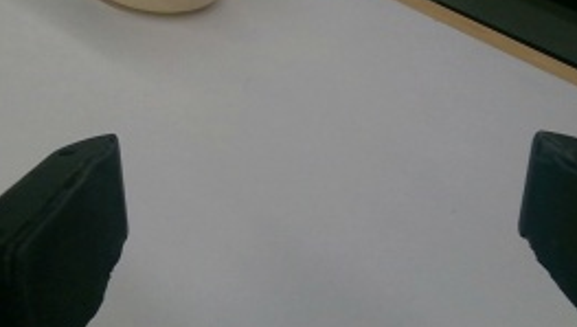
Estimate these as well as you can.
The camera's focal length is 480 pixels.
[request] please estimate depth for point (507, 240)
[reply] 25.0 centimetres
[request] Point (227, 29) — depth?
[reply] 32.2 centimetres
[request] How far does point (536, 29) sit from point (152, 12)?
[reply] 165.6 centimetres
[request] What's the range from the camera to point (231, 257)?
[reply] 19.7 centimetres
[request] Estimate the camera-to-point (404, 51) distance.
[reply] 36.9 centimetres
